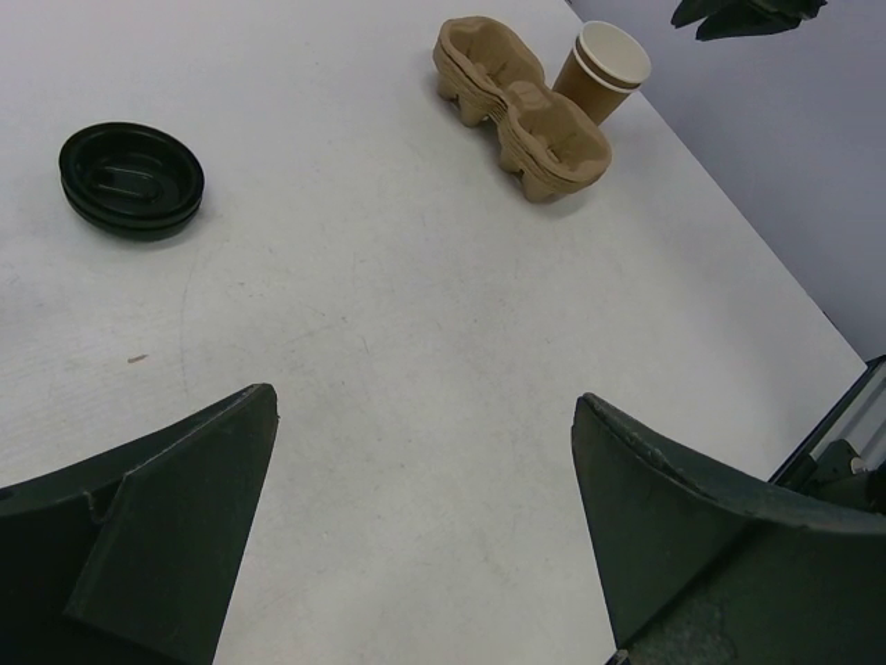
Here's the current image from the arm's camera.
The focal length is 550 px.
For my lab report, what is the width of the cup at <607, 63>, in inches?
3 in
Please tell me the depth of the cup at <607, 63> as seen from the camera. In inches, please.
22 in
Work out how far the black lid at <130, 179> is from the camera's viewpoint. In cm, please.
39 cm
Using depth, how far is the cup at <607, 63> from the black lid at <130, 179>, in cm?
46 cm
